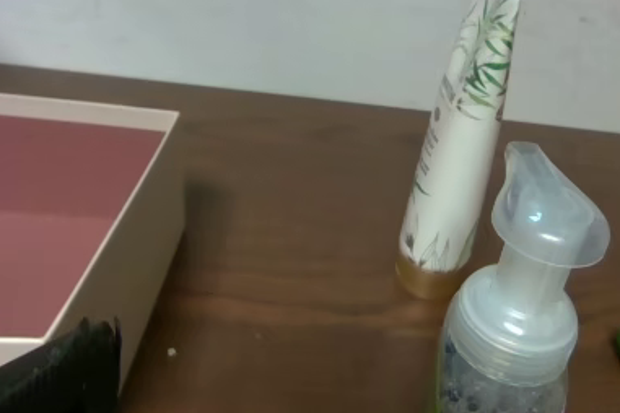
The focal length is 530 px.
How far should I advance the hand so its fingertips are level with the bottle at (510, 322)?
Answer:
60 millimetres.
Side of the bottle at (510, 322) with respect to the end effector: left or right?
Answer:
Right.
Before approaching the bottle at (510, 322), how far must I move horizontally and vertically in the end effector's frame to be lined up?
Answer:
Right 41 millimetres; down 40 millimetres.
